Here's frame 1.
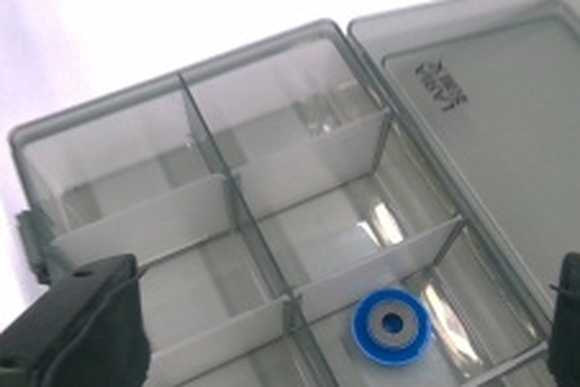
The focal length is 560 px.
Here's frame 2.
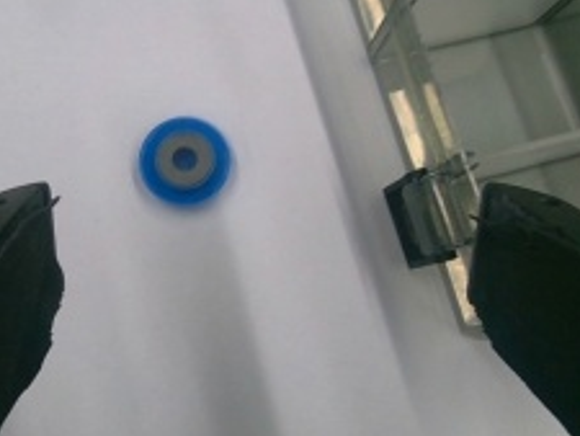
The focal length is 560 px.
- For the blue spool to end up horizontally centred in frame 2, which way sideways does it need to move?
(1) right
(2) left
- 1
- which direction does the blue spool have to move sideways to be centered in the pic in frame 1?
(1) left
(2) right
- 1
